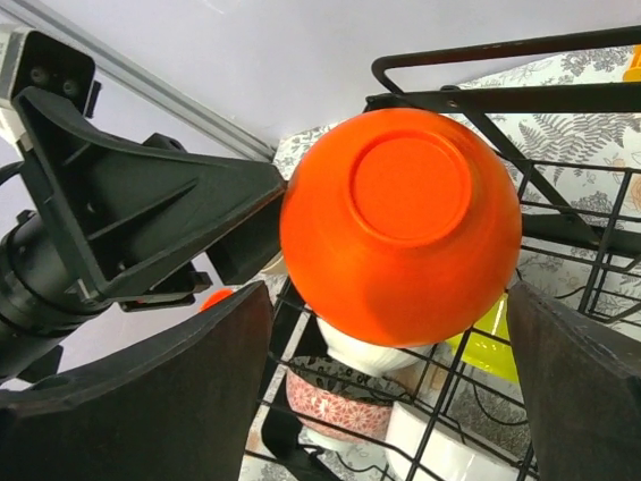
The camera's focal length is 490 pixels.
Question: How far apart are the jaw tips and the glossy orange bowl at (401, 226)? Reply in plain English.
Answer: 0.037 m, roughly.

